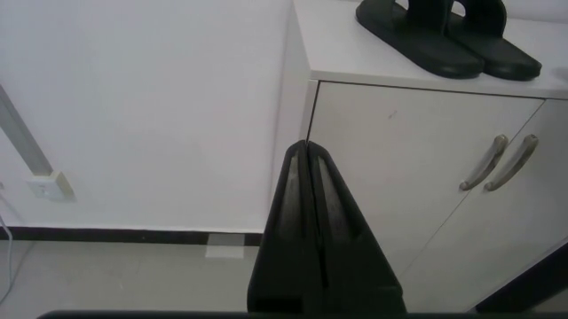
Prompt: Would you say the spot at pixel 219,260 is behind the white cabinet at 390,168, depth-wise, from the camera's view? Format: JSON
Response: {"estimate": true}

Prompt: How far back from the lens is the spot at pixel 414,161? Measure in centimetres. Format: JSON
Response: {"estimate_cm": 39.1}

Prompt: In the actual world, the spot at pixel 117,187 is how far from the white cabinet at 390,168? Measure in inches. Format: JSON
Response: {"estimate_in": 29.9}

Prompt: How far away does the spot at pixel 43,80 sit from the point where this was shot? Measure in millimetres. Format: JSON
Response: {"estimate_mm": 607}

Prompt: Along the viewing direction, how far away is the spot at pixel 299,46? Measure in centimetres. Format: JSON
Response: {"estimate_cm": 37.3}

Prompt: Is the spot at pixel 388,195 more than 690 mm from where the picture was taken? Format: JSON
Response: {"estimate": false}

